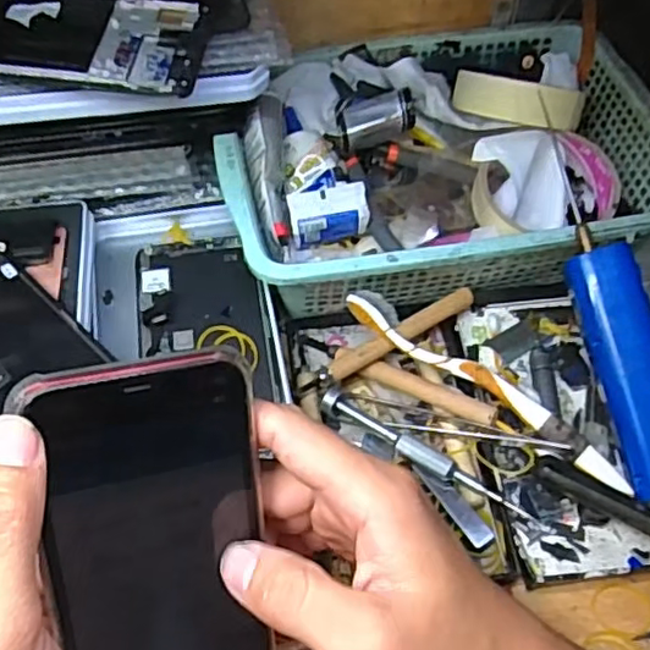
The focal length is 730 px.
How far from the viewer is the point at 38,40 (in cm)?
37.4

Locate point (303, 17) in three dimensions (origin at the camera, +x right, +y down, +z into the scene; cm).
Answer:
(-1.4, -19.4, 47.3)

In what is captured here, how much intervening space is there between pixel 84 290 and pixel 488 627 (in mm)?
267

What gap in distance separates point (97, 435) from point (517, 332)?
0.284 metres

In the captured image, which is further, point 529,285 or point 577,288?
point 529,285

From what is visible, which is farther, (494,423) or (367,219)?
(367,219)

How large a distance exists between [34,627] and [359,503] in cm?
10.7

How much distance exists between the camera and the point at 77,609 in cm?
24.1

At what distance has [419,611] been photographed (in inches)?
9.06

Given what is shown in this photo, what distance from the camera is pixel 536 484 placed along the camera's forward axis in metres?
0.373

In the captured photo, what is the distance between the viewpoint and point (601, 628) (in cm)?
34.6

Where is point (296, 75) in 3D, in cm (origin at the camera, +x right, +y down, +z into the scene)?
(-1.9, -16.4, 48.8)

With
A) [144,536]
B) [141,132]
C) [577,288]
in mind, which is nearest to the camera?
[144,536]

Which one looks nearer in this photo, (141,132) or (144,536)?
(144,536)

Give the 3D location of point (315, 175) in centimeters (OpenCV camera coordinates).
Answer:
(-0.6, -9.4, 46.5)

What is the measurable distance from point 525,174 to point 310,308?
149 mm

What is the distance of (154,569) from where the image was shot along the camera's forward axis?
0.823 feet

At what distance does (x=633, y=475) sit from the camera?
36.6 centimetres

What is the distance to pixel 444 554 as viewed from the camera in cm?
24.5

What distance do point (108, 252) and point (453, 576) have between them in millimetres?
294

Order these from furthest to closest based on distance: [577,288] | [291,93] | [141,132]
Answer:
1. [291,93]
2. [141,132]
3. [577,288]

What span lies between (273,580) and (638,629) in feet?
0.693

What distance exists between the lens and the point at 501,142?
17.48 inches
